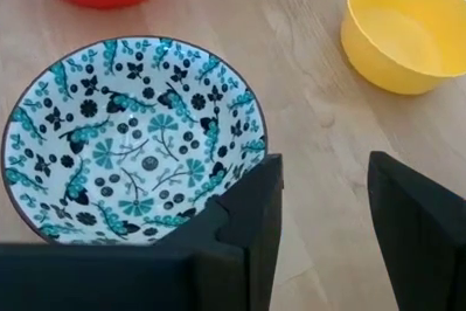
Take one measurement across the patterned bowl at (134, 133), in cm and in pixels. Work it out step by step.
Real size ≈ 11.8 cm
Edge pixels: (18, 213), (229, 65)
Size in pixels = √((229 - 18)² + (213 - 65)²) = 258 px
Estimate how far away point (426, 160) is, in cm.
28.3
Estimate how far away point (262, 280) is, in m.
0.072
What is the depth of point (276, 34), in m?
0.310
